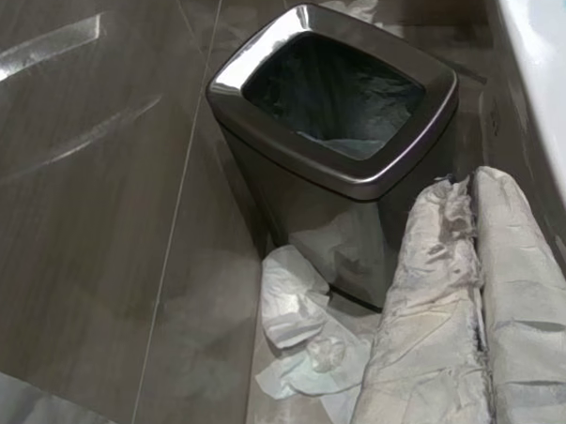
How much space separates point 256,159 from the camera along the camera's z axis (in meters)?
0.637

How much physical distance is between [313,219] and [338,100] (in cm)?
15.4

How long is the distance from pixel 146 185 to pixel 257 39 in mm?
215

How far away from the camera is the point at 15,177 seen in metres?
0.393

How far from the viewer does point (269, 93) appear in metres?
0.680

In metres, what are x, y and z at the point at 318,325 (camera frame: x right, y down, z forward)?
(0.047, 0.142, 0.779)

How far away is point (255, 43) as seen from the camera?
0.666 meters

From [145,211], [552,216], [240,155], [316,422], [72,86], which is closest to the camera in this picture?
[552,216]

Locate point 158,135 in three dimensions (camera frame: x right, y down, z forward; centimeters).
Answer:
(-10.5, -6.8, 57.7)

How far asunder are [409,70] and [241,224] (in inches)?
11.59

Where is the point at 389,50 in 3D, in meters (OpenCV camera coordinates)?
(0.112, -0.170, 0.639)

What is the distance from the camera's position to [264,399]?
2.559 feet

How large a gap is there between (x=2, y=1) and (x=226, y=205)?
38.3 cm

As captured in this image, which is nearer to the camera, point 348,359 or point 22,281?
point 22,281

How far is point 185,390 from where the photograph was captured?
60.9 centimetres

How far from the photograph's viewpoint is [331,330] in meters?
0.775

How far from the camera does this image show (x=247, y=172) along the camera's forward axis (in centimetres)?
68.5

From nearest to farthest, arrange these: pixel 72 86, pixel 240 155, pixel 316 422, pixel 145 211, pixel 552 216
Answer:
pixel 552 216, pixel 72 86, pixel 145 211, pixel 240 155, pixel 316 422

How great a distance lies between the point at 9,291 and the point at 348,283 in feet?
1.518

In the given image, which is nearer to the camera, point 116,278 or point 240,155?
point 116,278

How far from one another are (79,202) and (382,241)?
0.946 feet

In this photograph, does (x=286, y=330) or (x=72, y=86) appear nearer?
(x=72, y=86)

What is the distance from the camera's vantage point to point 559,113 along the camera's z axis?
1.308 feet
